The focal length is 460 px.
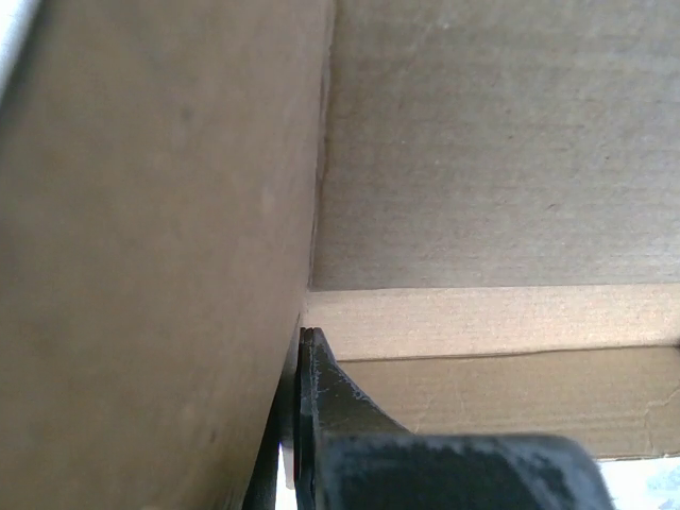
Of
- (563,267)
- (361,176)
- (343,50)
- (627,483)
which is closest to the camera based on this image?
(343,50)

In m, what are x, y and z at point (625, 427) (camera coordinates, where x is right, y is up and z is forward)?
(0.120, -0.073, 0.194)

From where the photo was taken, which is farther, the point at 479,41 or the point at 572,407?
the point at 572,407

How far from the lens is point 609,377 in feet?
0.652

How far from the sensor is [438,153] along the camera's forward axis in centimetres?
12.2

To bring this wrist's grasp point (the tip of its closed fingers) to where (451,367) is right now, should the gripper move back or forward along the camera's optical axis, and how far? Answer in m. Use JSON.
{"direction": "forward", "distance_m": 0.048}

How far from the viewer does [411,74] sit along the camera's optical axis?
0.108 meters

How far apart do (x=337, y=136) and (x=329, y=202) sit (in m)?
0.022

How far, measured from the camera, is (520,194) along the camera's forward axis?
0.133m

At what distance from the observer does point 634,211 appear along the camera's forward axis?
139 millimetres

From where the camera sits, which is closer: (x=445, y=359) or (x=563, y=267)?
(x=563, y=267)

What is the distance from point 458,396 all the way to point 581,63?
0.429 feet

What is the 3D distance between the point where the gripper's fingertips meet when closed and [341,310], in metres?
0.033

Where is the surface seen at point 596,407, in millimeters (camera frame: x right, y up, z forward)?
(107, -64, 193)

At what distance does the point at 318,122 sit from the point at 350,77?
0.013 meters

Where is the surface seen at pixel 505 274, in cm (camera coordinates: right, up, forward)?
(5.6, -0.7, 15.7)

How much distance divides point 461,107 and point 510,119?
0.53 inches

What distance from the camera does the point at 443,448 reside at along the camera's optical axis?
1.29 inches

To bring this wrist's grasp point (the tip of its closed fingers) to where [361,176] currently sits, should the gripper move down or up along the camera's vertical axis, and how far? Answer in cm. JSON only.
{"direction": "up", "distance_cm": 4.7}

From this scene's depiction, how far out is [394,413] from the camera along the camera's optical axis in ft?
0.599

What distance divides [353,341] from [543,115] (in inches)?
4.30

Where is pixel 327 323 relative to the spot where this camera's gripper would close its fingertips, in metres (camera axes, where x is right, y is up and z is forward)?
(0.009, -0.001, 0.032)

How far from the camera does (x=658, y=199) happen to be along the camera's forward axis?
136 mm

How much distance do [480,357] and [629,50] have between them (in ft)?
0.428

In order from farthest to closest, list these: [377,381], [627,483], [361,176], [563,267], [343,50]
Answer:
[627,483]
[377,381]
[563,267]
[361,176]
[343,50]

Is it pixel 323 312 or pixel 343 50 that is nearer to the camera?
pixel 343 50

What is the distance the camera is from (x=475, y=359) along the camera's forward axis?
198mm
